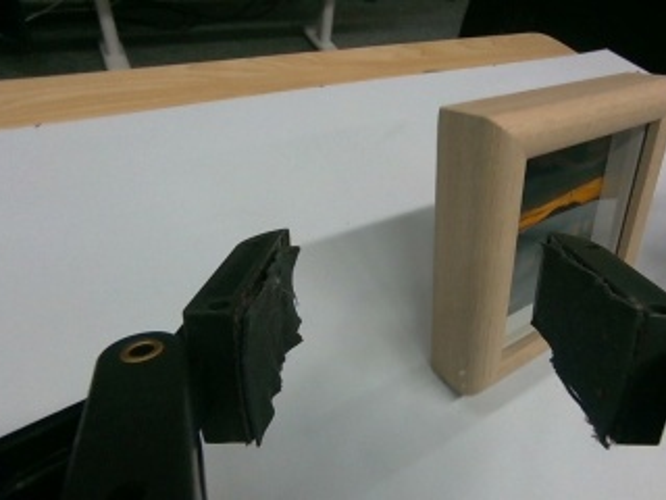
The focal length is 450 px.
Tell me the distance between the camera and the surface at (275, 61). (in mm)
I'd estimate 442 millimeters.
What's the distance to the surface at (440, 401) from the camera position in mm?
Depth: 203 millimeters.
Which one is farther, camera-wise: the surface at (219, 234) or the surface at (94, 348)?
Farther: the surface at (219, 234)
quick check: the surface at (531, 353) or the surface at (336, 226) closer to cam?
The surface at (531, 353) is closer.
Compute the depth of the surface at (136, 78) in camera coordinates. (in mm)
Estimated at 391 millimeters.
